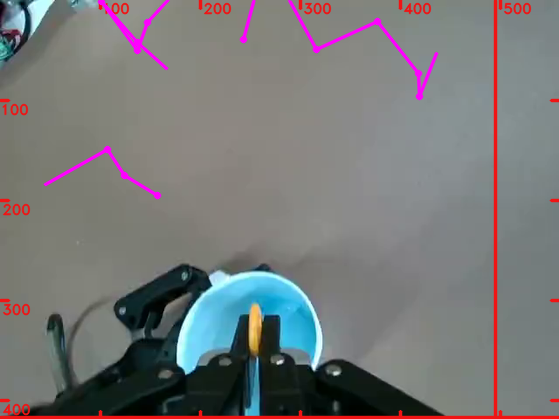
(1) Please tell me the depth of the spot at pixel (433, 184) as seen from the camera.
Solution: 25.4 cm
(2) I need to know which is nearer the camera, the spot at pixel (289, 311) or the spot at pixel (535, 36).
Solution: the spot at pixel (289, 311)
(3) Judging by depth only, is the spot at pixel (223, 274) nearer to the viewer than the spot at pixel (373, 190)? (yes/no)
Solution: yes
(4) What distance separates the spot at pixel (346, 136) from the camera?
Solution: 27.9 cm
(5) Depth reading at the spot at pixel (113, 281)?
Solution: 30.5 cm
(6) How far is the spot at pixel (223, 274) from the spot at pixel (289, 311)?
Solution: 4.7 cm
